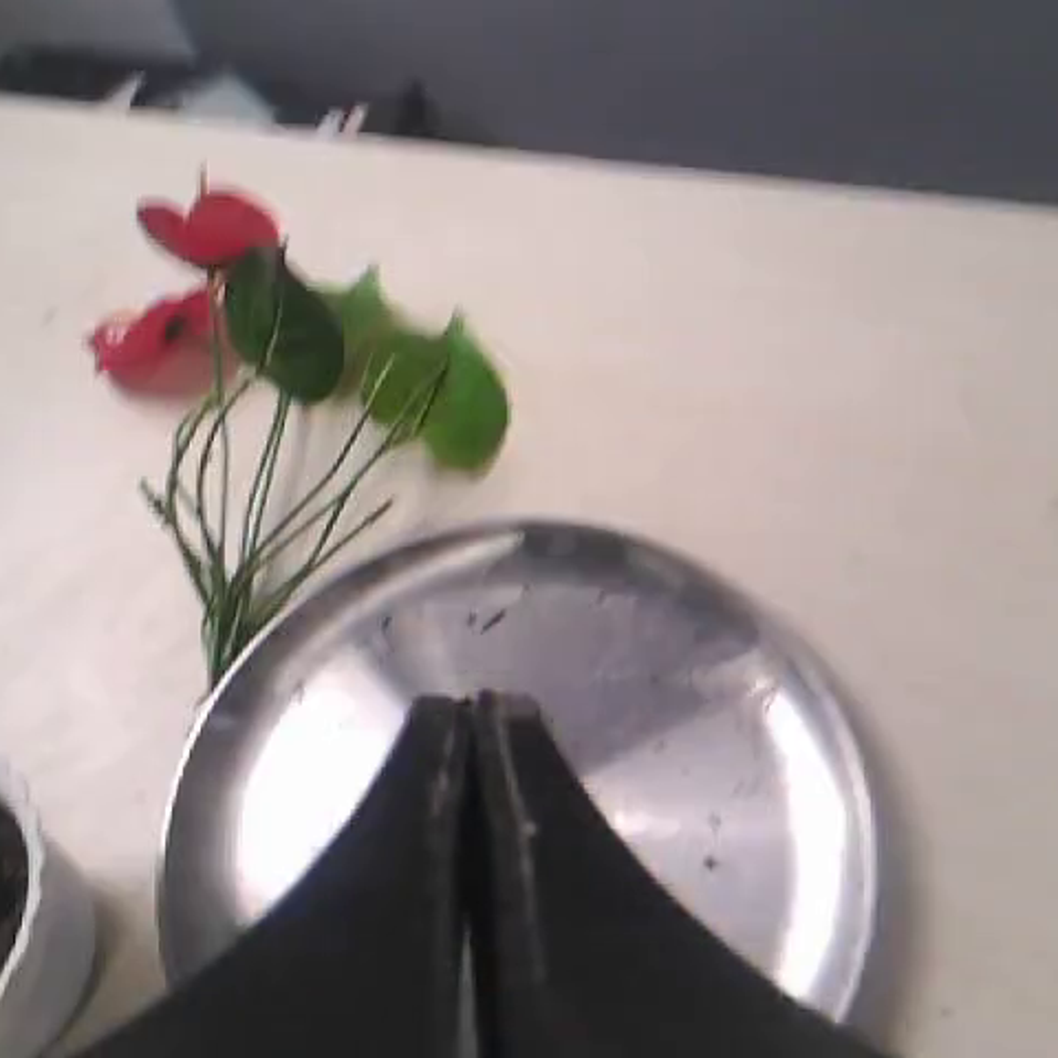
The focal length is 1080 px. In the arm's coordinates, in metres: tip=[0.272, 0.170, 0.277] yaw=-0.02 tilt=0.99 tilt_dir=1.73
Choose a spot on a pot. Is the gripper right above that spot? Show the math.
Pot: pixel (60, 951)
Going straight down, the gripper lands: below the image
Gap right in the image ≈ -0.206 m
Gap up in the image ≈ 0.040 m
Image right, in the arm's axes = (cos(yaw), sin(yaw)) = (cos(-0.02), sin(-0.02)) = (1.000, -0.020)
Image up, in the arm's axes = (-sin(yaw), cos(yaw)) = (0.020, 1.000)
Move = gap right × image right + gap up × image up = -0.206 × (1.000, -0.020) + 0.040 × (0.020, 1.000) = (-0.205, 0.044) m
Target = tip + move = (0.272, 0.170) + (-0.205, 0.044) = (0.067, 0.214) m
Length of the move = √((-0.205)² + 0.044²) = 0.210 m
Lined up (within 0.02 m)? 0.210 ≥ 0.02, so no
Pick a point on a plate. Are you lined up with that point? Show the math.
Plate: pixel (706, 660)
Going straight down, the gripper lands: below the image
Gap right in the image ≈ 0.019 m
Gap up in the image ≈ 0.145 m
Image right, in the arm's axes = (cos(yaw), sin(yaw)) = (cos(-0.02), sin(-0.02)) = (1.000, -0.020)
Image up, in the arm's axes = (-sin(yaw), cos(yaw)) = (0.020, 1.000)
Move = gap right × image right + gap up × image up = 0.019 × (1.000, -0.020) + 0.145 × (0.020, 1.000) = (0.022, 0.145) m
Target = tip + move = (0.272, 0.170) + (0.022, 0.145) = (0.294, 0.315) m
Length of the move = √(0.022² + 0.145²) = 0.147 m
Lined up (within 0.02 m)? 0.147 ≥ 0.02, so no
